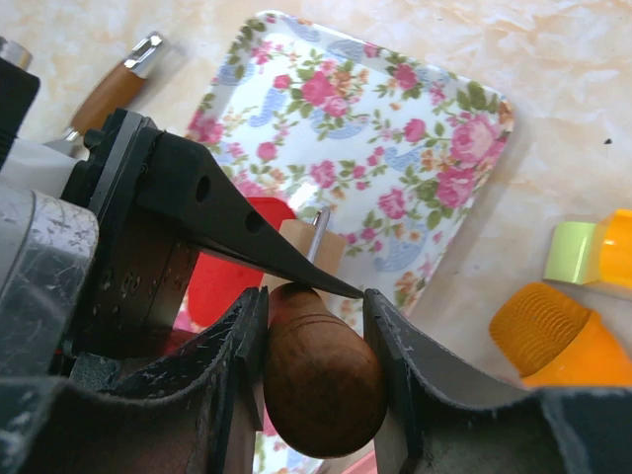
### What's the distance to the rolling pin at [321, 380] from the camera position? Roughly is fine.
94 mm.

### What's the distance to the spot at pixel [226, 198] from the camera position? Roughly is fine.
126 mm.

### What's the distance to the spot at pixel [553, 67] from the camera position? Roughly is fine.
253 mm.

### What's the distance to the spot at pixel [606, 150] from the camera position? Roughly is fine.
236 mm.

### What's the distance to the spot at pixel [497, 122] from the camera position? Roughly is fine.
256 mm.

### What's the distance to the spot at pixel [610, 108] from the camera position? Roughly is fine.
238 mm.

### Where along the depth axis is the spot at pixel [269, 110], counting from the camera? Roughly is fine.
321 mm.

